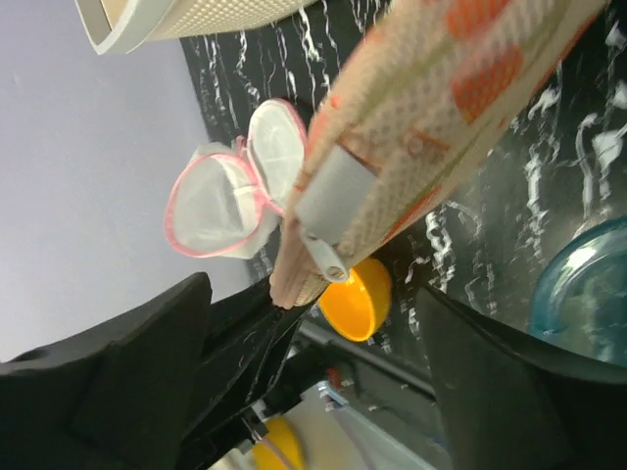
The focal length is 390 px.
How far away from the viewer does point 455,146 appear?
0.381 feet

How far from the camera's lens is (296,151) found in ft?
1.69

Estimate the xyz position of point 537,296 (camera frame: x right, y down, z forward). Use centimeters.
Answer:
(12.7, 3.3, 22.0)

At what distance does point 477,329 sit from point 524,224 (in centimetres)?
24.1

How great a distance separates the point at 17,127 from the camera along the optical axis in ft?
2.10

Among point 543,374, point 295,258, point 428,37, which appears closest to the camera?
point 543,374

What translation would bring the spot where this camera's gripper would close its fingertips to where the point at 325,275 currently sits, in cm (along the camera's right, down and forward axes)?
(0.5, -0.5, 0.3)

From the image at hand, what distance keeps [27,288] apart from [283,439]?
1.962 feet

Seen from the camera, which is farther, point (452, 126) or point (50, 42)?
point (50, 42)

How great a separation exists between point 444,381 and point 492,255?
0.828 feet

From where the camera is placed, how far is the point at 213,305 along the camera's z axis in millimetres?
133

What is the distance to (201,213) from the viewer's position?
26.41 inches

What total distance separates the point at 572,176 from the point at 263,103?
386 millimetres

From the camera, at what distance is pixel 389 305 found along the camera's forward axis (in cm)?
43.6

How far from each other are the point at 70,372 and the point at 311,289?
0.11 meters

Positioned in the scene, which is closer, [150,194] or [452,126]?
[452,126]

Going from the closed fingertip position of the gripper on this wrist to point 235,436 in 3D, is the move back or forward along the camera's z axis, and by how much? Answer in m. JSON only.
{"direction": "forward", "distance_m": 0.049}

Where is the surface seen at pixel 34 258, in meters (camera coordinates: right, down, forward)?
(-0.506, 0.035, 0.679)

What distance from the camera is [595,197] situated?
25.2 cm

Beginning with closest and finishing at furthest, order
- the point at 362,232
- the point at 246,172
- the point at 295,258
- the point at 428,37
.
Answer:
the point at 428,37 < the point at 362,232 < the point at 295,258 < the point at 246,172

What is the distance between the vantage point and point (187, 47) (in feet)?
2.30

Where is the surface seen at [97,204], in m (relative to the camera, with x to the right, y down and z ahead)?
(-0.419, -0.067, 0.725)

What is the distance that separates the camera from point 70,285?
0.71 m

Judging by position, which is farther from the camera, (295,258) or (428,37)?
(295,258)

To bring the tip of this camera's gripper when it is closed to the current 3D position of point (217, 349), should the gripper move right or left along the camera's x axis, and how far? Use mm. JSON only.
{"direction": "left", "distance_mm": 42}

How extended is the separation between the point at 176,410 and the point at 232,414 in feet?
0.30

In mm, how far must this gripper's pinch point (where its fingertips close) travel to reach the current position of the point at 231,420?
95
